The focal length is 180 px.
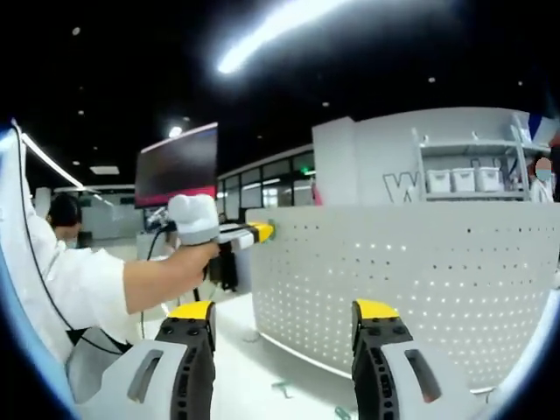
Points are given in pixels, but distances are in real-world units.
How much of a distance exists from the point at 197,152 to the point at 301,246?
2.125ft

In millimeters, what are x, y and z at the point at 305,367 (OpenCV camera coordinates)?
(53, 355, 330)

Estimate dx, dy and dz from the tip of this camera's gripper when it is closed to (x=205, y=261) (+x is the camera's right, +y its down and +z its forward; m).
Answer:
(-0.133, 0.014, 0.137)

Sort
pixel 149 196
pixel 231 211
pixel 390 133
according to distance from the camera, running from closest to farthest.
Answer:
1. pixel 149 196
2. pixel 390 133
3. pixel 231 211

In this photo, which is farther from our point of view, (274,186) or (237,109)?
(274,186)

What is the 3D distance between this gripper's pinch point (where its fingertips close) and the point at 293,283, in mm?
264

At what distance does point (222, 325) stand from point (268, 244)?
34.8 cm

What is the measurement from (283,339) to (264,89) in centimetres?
258.7

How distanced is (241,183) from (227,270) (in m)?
3.12

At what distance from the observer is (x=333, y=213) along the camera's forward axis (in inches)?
12.03

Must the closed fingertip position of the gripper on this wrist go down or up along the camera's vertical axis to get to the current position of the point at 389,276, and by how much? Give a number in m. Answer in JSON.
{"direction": "down", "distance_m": 0.037}

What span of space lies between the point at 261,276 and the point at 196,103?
2775mm

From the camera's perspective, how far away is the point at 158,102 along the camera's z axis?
186.1 centimetres

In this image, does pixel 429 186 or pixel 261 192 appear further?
pixel 261 192

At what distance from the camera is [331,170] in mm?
2823

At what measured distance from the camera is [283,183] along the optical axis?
433.7 cm

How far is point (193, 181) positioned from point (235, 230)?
518 millimetres

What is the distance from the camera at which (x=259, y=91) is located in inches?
81.45

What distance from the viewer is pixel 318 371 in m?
0.31

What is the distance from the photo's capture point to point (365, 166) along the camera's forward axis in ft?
8.61

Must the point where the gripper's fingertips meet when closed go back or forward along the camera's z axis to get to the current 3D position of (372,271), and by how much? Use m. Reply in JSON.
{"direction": "forward", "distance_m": 0.133}

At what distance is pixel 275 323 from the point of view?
42.7 cm

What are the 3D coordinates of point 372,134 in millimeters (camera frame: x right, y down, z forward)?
(1401, -1302, 2476)

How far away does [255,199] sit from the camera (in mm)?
4781

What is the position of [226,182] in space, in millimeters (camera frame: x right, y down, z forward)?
(-1760, -1061, 5463)

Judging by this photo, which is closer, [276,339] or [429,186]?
[276,339]

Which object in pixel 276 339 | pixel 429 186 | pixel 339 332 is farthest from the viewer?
pixel 429 186
